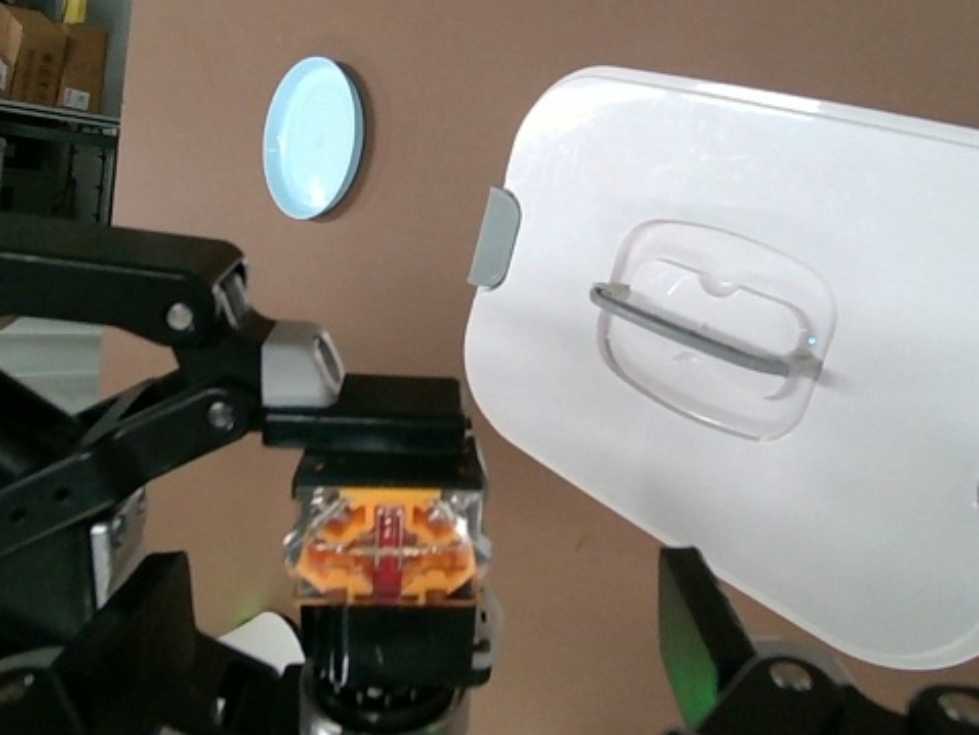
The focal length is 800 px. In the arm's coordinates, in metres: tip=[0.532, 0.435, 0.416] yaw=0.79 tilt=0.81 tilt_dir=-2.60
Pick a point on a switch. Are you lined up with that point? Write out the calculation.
Switch: pixel (394, 549)
Spot straight below the gripper: (875, 432)
Offset right in the picture ≈ 0.021 m, after correcting for the viewing angle (in raw pixels, the point is left of the landing spot)
Offset up in the picture ≈ 0.012 m, after correcting for the viewing angle (in raw pixels, the point is below the landing spot)
Picture right, in the arm's axes = (cos(yaw), sin(yaw)) = (cos(0.79), sin(0.79)) = (0.704, 0.710)
Picture up, in the arm's axes = (-sin(yaw), cos(yaw)) = (-0.710, 0.704)
Move = offset right × picture right + offset up × picture up = 0.021 × (0.704, 0.710) + 0.012 × (-0.710, 0.704) = (0.006, 0.023) m
Target = tip + move = (0.532, 0.435) + (0.006, 0.023) = (0.538, 0.458) m
Distance to move = √(0.006² + 0.023²) = 0.024 m
Lined up (within 0.02 m)? 0.024 ≥ 0.02, so no
